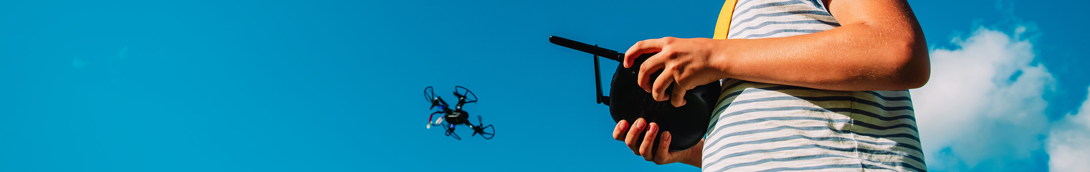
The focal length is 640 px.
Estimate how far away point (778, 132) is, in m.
0.619
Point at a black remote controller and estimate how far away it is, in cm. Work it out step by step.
Location: (648, 106)
Opposite edges: (550, 40), (706, 130)
Span in the image = sqrt((706 - 550)**2 + (130 - 40)**2) = 180 px
Actual span ~ 22.0 cm
Depth = focal length * actual span / span in the image = 640 * 22.0 / 180 = 78.2 cm
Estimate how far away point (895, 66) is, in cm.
55.2
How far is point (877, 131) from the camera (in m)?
0.614
